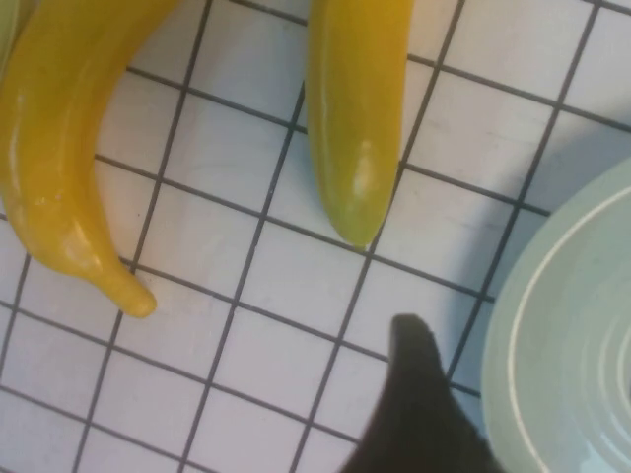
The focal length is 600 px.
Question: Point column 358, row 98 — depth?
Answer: Looks like 20.2 cm.

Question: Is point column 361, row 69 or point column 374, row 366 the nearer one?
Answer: Point column 361, row 69 is in front.

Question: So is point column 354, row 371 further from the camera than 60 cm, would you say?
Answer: No

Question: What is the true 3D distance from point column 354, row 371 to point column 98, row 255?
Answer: Looks like 12.1 cm.

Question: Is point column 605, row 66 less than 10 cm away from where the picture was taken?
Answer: No

